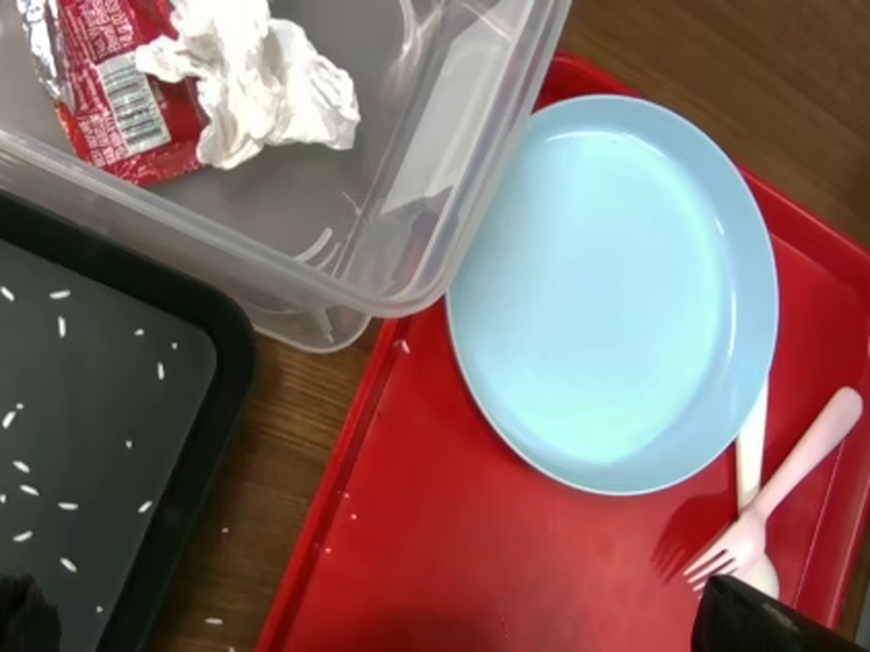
What left/right and up/down correction puts the red wrapper dead ahead of the jaws? No need to be exact. Spell it out.
Four inches left, two inches up.
Can you tell me the distance from the gripper's fingers to the red tray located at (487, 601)? No need to be exact. Spell it out.
Nine inches.
Suppose you drive the end effector forward by 10 inches. Would you still come up short of the fork located at (730, 556)? Write 1 for yes and 0 for no.
0
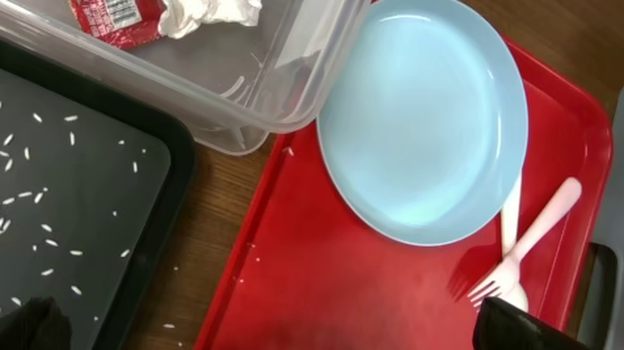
What left/right and up/down correction puts the red wrapper dead ahead of the jaws? No need to be exact. Spell it out.
Three inches left, two inches up.
Can you tell me the distance from the gripper's fingers to the red tray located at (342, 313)? No need to be exact. Spell it out.
Nine inches.
Suppose you drive the end effector forward by 10 inches. Would you still come up short of the fork located at (500, 281)? Write 1 for yes and 0 for no.
0
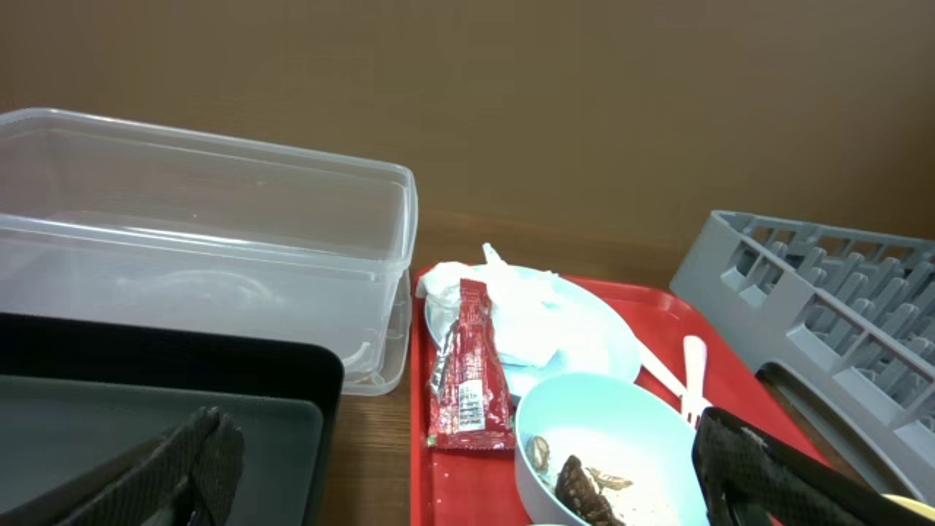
What left/right and up/down correction puts the red tray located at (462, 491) dead ahead of the jaws? No need to be exact. Spell it out.
Zero inches left, seven inches down.
Can you tell me the distance from the gripper's fingers to the red wrapper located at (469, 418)? No need to be exact. Spell it out.
Eight inches.
Suppose you drive the end effector forward by 20 inches. Would you still come up short of the plate located at (611, 357)? Write 1 for yes and 0 for no.
0
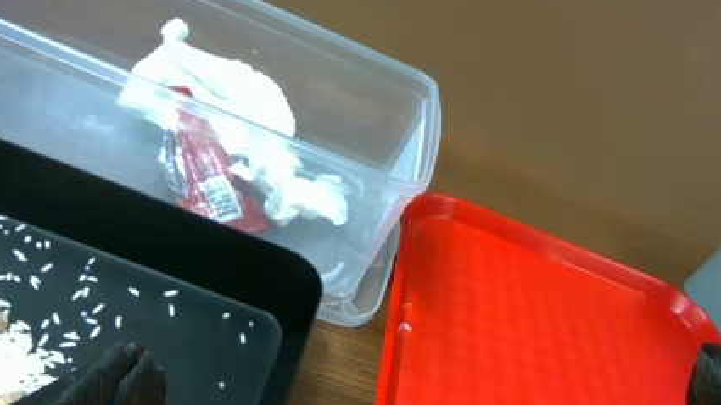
Can you tell me the distance from the gripper's fingers to the red tray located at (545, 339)? No need to be exact. Spell it out.
Thirteen inches.
